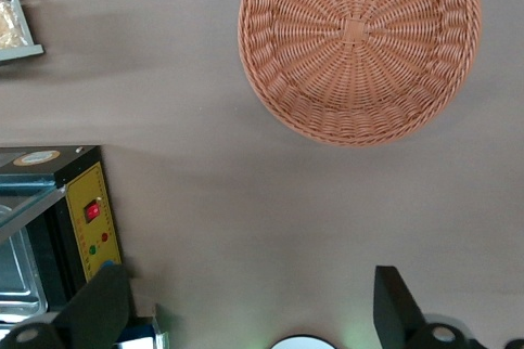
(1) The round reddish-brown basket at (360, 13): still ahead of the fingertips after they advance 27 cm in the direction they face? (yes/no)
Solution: yes
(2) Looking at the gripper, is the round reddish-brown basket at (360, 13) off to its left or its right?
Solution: Easy: right.
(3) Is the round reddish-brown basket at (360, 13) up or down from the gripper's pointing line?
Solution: Move the gripper up.
